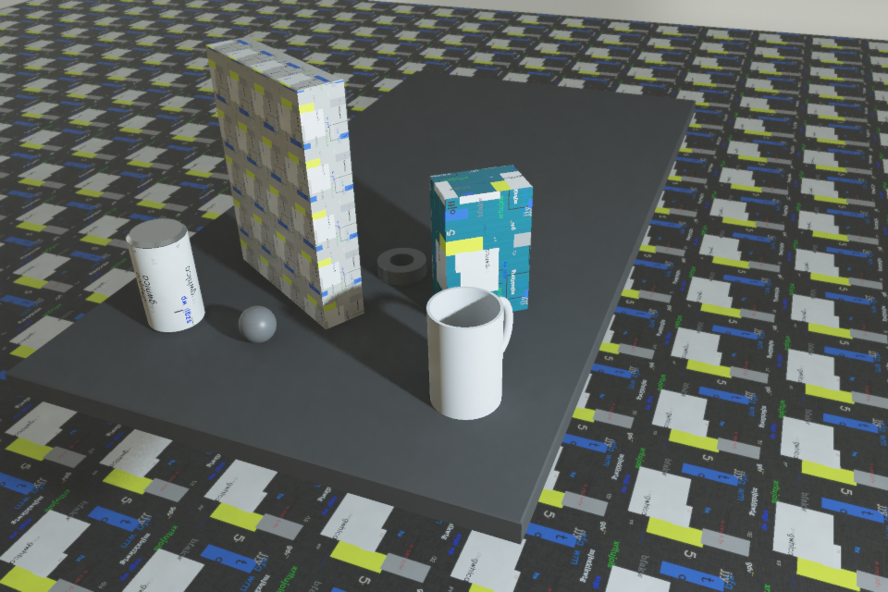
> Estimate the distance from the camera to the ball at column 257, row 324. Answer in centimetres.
around 91.0 cm
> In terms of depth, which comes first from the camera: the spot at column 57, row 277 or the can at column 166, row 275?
the can at column 166, row 275
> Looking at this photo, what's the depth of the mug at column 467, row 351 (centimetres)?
around 77.1 cm
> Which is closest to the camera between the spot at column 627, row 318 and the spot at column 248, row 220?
the spot at column 248, row 220
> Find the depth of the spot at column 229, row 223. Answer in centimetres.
around 118.9 cm
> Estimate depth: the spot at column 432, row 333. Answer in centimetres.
around 78.2 cm
